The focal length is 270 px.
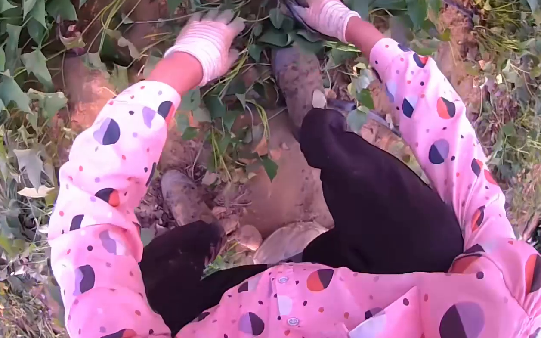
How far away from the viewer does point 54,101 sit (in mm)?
366

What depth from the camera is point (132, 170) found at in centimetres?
24.6

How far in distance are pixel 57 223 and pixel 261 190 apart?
1.852 feet

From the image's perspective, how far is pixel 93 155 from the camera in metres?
0.22

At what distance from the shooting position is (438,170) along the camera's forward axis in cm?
25.8

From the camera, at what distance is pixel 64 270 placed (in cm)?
17.2

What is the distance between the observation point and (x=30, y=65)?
310 mm

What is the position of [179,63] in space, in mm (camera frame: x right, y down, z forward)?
(-111, -129, 294)

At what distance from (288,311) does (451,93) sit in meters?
0.35

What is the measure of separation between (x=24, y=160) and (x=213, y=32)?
45.1 centimetres

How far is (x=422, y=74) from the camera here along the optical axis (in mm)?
299

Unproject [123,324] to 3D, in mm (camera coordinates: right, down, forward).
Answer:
(-114, 131, 163)

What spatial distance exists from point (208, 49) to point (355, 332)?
34.7 centimetres

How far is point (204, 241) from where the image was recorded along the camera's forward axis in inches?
20.91

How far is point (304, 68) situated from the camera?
496mm

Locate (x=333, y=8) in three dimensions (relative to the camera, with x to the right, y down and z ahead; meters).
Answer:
(0.108, -0.253, 0.362)
